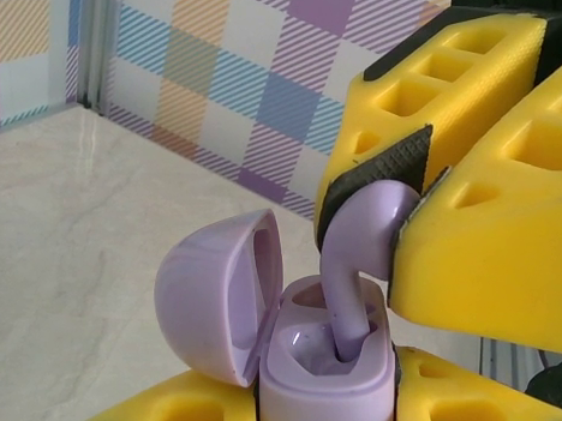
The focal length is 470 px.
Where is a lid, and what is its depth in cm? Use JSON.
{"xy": [219, 281], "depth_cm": 6.8}
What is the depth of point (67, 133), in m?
0.687
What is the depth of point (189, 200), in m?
0.657
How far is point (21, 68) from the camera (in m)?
0.670
